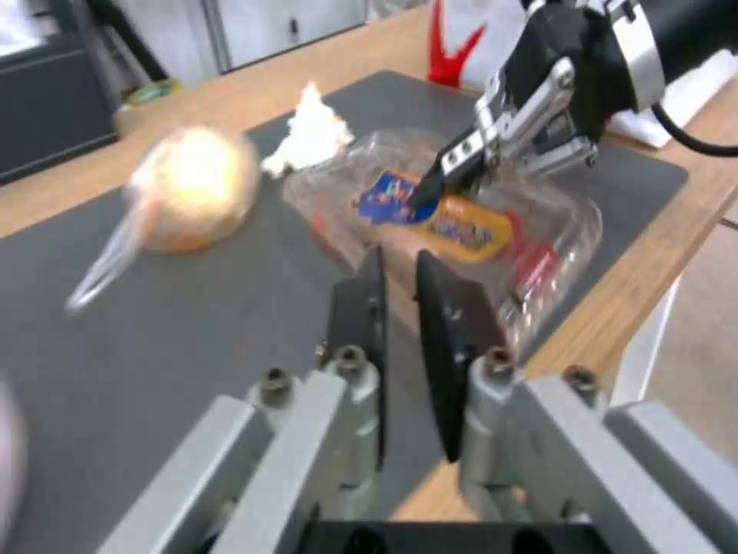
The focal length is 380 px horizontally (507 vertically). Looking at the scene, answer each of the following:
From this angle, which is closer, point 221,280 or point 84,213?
point 221,280

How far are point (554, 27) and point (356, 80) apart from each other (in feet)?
1.339

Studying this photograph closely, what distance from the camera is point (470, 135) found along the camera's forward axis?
234 mm

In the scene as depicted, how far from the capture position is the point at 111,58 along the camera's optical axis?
6.751 feet

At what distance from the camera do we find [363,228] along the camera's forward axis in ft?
0.869

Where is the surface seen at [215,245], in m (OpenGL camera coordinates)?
(-0.124, 0.020, -0.304)

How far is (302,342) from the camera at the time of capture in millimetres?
229

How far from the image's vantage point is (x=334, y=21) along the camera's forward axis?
12.335ft

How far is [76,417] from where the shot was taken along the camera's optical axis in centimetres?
21.1

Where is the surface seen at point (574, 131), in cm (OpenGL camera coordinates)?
(12.4, 6.6, -22.3)

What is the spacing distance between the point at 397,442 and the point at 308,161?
241mm

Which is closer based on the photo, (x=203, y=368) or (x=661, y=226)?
(x=203, y=368)

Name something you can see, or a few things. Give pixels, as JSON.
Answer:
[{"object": "tray", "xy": [538, 231]}]

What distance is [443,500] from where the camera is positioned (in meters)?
0.164

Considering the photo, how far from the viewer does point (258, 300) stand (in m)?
0.258

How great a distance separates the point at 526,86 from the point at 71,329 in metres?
0.314

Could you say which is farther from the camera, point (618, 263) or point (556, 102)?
point (618, 263)

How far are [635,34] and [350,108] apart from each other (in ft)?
1.120
